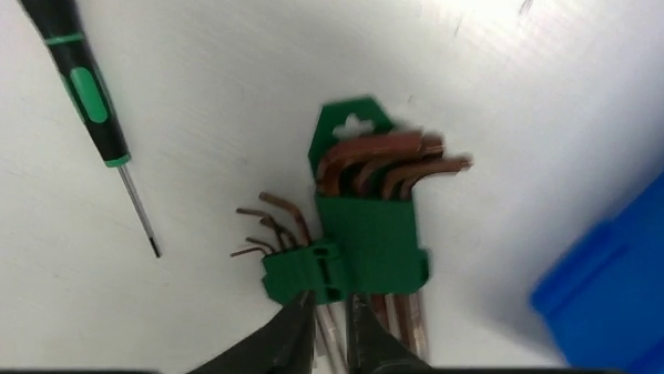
### In photo terms, if a rope tied to the slim screwdriver located at (47, 1) is pulled rightwards, does the slim screwdriver located at (47, 1) move away from the centre or toward the centre?
toward the centre

### Nudging the slim screwdriver located at (47, 1) sideways with fingers on its left side in the camera's view: toward the gripper or away from the gripper?
toward the gripper

